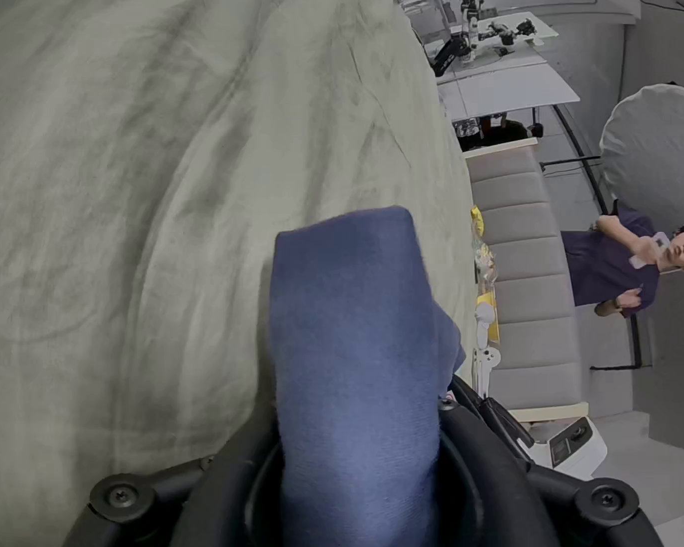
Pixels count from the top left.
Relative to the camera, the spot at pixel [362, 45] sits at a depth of 19.3 centimeters.
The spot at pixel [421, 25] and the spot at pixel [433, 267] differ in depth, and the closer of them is the spot at pixel [433, 267].
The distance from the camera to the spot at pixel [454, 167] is 71.2 centimeters.
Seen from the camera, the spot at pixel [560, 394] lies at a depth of 71.6 centimeters.
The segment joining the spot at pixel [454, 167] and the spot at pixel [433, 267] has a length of 53.5 centimeters.
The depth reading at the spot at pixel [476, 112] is 233.7 centimeters.
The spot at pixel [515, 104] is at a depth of 212.8 centimeters.
